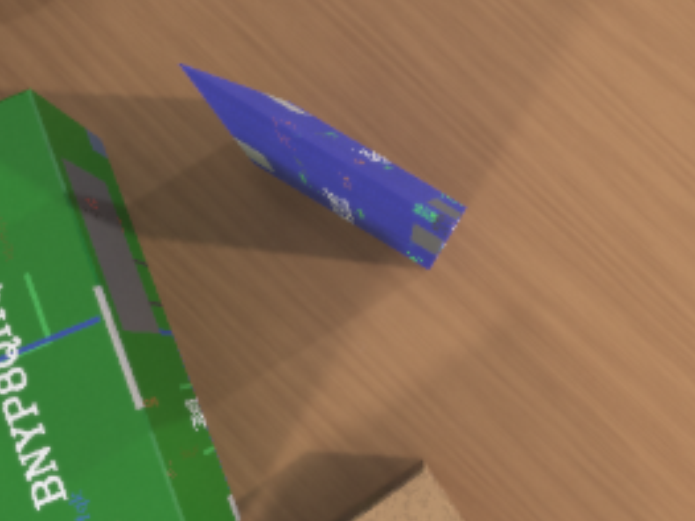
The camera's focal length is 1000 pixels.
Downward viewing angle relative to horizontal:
85°
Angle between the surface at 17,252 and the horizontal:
0°
